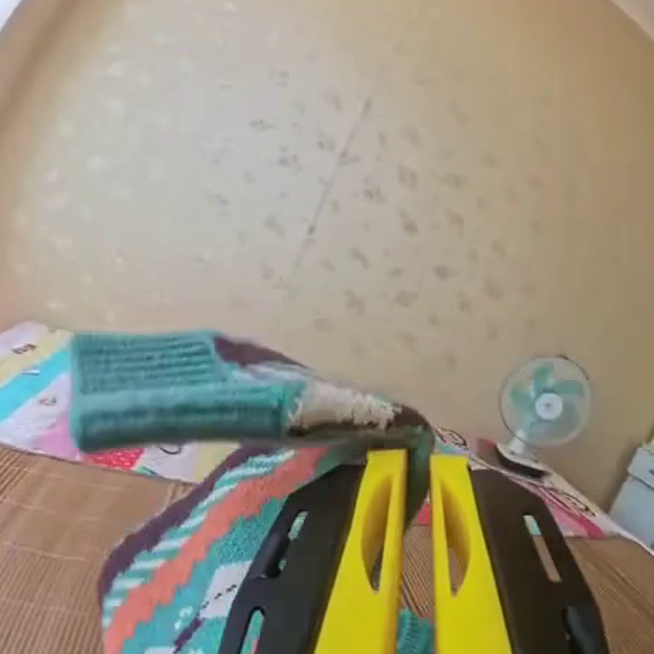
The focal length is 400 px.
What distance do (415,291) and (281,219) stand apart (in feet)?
2.16

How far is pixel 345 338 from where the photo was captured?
1790 millimetres

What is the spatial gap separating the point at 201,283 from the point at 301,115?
2.634 feet

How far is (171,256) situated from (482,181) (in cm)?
137.7

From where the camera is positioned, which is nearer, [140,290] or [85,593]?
[85,593]

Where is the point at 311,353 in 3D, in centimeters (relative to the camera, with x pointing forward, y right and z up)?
(178.1, -6.8, -11.5)

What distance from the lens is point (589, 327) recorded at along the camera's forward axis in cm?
193.0

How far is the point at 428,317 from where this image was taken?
5.965 feet

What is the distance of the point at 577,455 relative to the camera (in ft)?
6.61

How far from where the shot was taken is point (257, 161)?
166.2 centimetres

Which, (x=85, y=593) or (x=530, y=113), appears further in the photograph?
(x=530, y=113)

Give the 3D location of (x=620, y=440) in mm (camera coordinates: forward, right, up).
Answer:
(2062, 1913, -631)

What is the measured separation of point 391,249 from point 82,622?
65.29 inches

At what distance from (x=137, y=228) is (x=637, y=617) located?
2.19m

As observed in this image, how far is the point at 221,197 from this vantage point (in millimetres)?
1666

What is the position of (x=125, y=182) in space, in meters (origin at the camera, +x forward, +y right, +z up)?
(1.610, -0.852, 0.645)

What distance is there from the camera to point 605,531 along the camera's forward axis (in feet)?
3.56

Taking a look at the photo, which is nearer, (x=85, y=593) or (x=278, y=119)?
(x=85, y=593)

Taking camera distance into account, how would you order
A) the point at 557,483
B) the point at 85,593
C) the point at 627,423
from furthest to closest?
1. the point at 627,423
2. the point at 557,483
3. the point at 85,593

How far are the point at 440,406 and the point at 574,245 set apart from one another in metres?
1.12

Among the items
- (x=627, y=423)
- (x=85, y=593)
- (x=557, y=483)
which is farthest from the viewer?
(x=627, y=423)

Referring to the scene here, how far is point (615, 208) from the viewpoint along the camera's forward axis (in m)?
1.85

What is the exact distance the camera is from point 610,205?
1844mm
